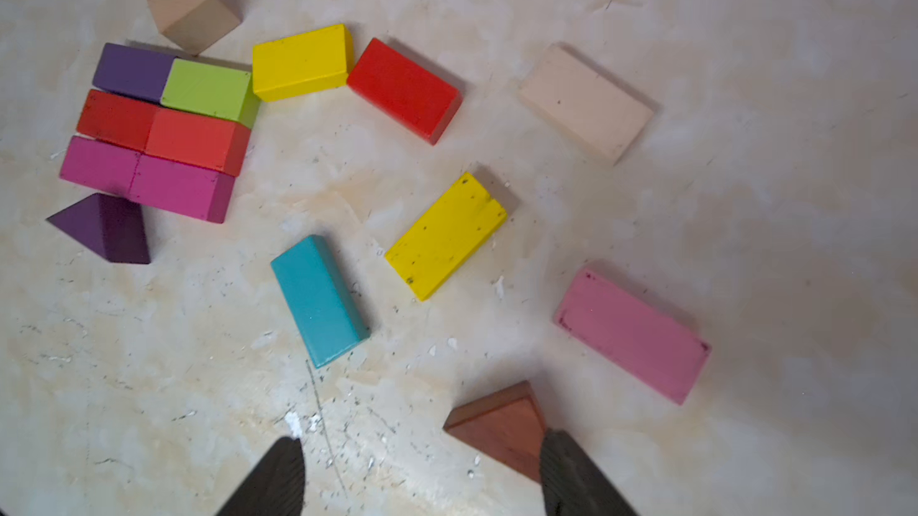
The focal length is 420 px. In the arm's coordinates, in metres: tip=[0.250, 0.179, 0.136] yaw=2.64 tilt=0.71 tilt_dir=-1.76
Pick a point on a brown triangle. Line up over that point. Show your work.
Brown triangle: at (502, 426)
Going straight down, the gripper lands at: (484, 378)
Offset right in the image ≈ 0.010 m
Offset up in the image ≈ -0.015 m
Image right, in the arm's axes = (cos(yaw), sin(yaw)) = (cos(2.64), sin(2.64)) = (-0.877, 0.481)
Image up, in the arm's axes = (-sin(yaw), cos(yaw)) = (-0.481, -0.877)
Move = offset right × image right + offset up × image up = 0.010 × (-0.877, 0.481) + (-0.015) × (-0.481, -0.877) = (-0.002, 0.018) m
Target = tip + move = (0.250, 0.179) + (-0.002, 0.018) = (0.248, 0.197) m
Length of the move = √((-0.002)² + 0.018²) = 0.018 m
Lined up already (within 0.02 m)? 0.018 < 0.02, so yes
